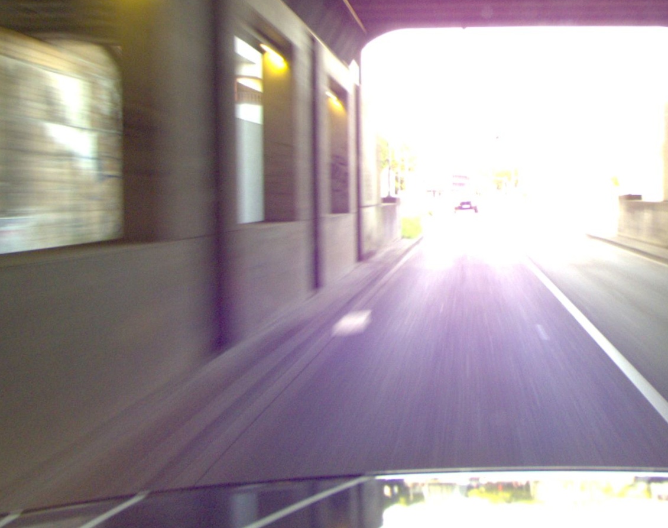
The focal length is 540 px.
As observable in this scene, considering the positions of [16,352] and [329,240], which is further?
[329,240]

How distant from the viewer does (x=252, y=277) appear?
19.8 ft

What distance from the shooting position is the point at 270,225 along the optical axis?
753 centimetres

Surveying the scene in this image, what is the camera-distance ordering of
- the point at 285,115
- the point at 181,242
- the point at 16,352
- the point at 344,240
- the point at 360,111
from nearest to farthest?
the point at 16,352
the point at 181,242
the point at 285,115
the point at 344,240
the point at 360,111

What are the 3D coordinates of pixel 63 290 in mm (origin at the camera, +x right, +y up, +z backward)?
(-1453, -120, -3559)

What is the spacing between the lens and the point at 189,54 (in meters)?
4.92

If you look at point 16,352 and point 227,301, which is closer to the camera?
point 16,352

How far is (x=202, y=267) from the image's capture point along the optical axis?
17.5 ft

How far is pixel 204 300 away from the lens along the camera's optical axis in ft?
17.5

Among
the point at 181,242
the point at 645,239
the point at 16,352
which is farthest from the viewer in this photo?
the point at 645,239

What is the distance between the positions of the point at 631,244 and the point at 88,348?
1366cm

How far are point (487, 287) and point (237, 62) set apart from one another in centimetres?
572

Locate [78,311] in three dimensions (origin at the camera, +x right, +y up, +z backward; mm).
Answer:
(-1407, -249, -3652)

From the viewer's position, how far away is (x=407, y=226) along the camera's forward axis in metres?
20.6

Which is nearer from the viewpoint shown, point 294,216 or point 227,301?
point 227,301

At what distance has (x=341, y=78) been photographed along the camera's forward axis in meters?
9.68

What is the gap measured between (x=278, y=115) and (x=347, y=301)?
115 inches

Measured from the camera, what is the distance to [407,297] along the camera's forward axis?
8.98 metres

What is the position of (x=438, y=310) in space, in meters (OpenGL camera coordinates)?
(1.57, -0.67, -7.87)

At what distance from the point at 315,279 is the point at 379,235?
5243 mm

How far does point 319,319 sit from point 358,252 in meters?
4.35

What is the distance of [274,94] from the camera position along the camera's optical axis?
728 cm

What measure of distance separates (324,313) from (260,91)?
306 cm
